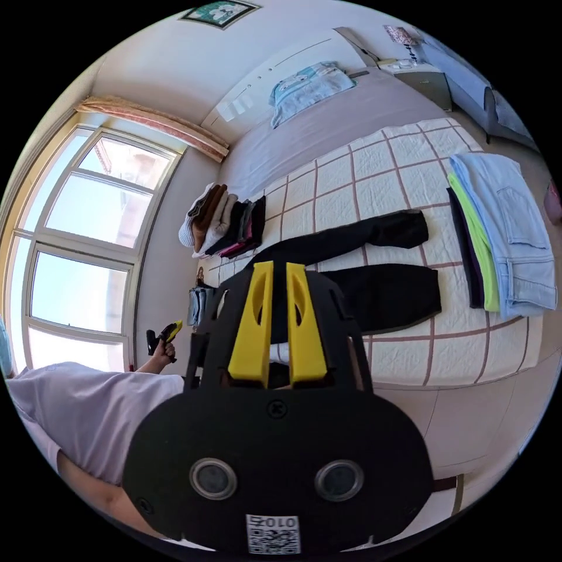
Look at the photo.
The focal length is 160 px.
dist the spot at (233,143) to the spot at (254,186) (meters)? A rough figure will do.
Roughly 1.38 meters.
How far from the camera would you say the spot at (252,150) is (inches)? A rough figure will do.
Approximately 50 inches.
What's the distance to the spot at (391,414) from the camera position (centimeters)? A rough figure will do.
4 centimeters or so.
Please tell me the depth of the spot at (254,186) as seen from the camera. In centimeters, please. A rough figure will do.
The camera is 106 centimeters from the spot at (254,186).
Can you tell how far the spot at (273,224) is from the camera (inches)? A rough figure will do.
The camera is 32 inches from the spot at (273,224).
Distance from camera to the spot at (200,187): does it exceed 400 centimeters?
No.
